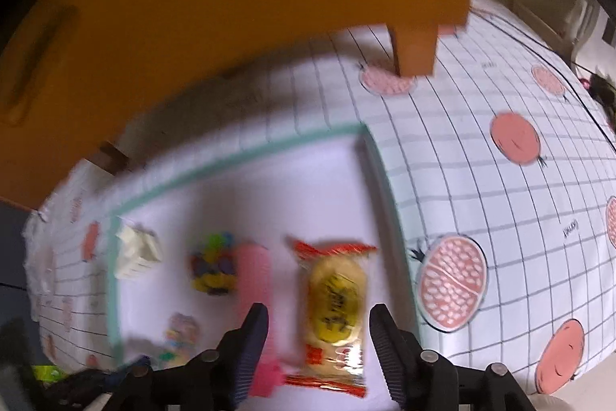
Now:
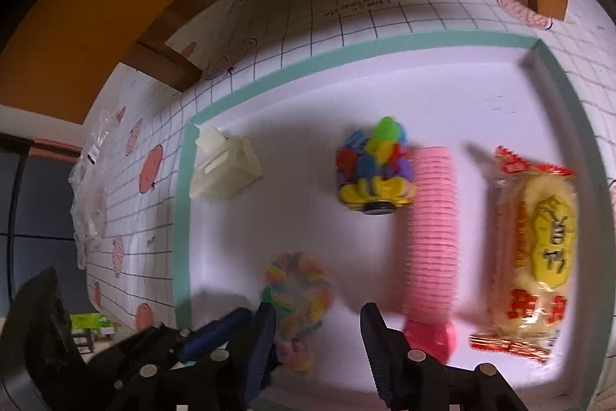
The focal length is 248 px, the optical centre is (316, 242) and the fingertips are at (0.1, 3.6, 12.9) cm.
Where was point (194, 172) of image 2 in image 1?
[117, 257]
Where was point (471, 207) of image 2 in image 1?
[286, 283]
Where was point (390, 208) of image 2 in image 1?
[223, 292]
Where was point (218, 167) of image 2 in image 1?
[133, 255]
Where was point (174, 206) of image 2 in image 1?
[107, 280]
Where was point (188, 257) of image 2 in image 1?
[117, 319]
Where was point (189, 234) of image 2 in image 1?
[116, 303]
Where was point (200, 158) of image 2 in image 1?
[121, 245]
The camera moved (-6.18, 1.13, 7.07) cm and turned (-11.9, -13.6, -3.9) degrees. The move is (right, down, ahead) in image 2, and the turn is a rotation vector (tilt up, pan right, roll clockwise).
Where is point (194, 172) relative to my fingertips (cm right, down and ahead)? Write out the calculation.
Match in image 1: (117, 257)
Lens distortion: too large to triangulate
Estimated depth ~ 17.3 cm
Right of the camera ~ -9.6 cm
Down from the camera ~ -5.5 cm
Offset = (right, down, depth) - fingertips = (-9.6, -5.5, 17.3) - (0.1, 3.6, 12.9) = (-9.7, -9.1, 4.4) cm
Between the fingers? no
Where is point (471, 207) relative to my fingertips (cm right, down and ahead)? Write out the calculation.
Match in image 1: (286, 283)
Lens distortion: too large to triangulate
Estimated depth ~ 11.2 cm
Right of the camera ~ 8.3 cm
Down from the camera ~ -1.9 cm
Offset = (right, down, depth) - fingertips = (8.3, -1.9, 11.2) - (0.1, 3.6, 12.9) = (8.2, -5.5, -1.7) cm
Between the fingers? no
